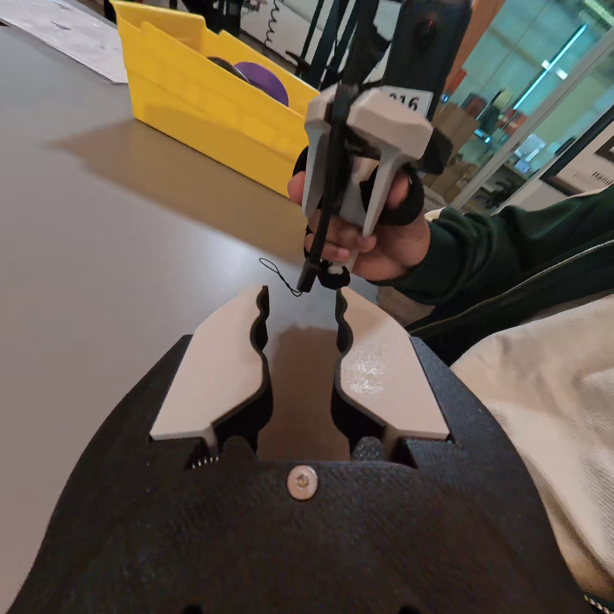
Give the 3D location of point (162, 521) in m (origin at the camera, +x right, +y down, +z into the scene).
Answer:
(-0.025, 0.038, 0.045)

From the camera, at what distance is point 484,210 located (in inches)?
168.58

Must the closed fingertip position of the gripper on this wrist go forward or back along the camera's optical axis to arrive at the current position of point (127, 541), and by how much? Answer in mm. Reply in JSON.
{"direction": "back", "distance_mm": 101}

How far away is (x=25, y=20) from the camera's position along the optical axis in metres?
0.366

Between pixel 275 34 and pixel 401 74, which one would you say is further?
pixel 275 34

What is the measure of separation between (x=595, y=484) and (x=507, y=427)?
5.2cm

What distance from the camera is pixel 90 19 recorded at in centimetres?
47.5

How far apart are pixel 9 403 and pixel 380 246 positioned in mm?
261

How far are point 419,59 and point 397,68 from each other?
14 millimetres

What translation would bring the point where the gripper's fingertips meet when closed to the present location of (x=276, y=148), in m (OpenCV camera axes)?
(-0.038, -0.194, 0.186)

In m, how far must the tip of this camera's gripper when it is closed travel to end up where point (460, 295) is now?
0.286

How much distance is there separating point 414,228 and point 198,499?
0.670 feet

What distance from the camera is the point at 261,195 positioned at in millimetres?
356

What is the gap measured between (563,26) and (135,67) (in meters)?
6.381

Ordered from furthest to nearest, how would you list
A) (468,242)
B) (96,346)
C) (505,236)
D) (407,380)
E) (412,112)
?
(505,236) > (468,242) > (96,346) > (412,112) > (407,380)

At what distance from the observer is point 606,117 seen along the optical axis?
595 mm

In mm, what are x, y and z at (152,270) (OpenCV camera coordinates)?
(-126, -30, 210)

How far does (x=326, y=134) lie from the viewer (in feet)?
0.397

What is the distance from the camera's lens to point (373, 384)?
0.075m

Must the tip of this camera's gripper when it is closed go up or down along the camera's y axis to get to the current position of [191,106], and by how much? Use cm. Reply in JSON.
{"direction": "up", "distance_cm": 23.3}

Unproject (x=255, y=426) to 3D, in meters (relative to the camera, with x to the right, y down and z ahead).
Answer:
(-0.015, 0.034, 0.073)

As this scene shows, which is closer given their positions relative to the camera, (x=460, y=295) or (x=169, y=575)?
(x=169, y=575)

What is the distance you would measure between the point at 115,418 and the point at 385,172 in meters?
0.138

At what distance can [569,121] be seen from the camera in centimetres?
327.9

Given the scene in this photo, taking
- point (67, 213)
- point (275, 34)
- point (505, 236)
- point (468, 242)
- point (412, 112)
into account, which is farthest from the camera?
point (275, 34)

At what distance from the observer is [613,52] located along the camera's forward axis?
286.9cm

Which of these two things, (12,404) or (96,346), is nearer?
(12,404)
